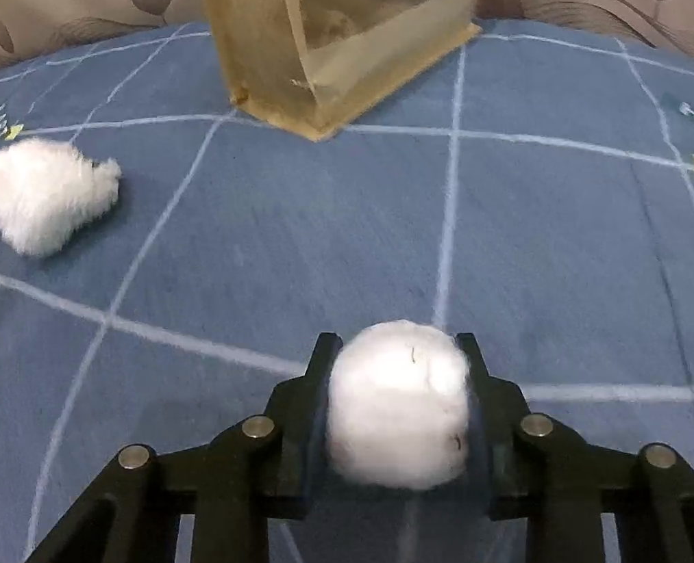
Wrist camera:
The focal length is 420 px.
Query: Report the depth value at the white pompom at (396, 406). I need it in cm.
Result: I'd estimate 9.2 cm.
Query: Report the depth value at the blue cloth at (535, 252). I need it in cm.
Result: I'd estimate 14.4 cm.
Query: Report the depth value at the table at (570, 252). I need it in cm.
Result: I'd estimate 14.1 cm.
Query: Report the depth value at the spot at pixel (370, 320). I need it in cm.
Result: I'd estimate 13.8 cm.
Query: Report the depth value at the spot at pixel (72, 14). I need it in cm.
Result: I'd estimate 32.8 cm.
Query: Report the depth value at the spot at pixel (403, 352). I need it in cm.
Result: I'd estimate 9.9 cm.
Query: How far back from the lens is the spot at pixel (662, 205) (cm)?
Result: Approximately 14.7 cm.
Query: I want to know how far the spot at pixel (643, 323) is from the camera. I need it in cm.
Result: Close to 12.0 cm.
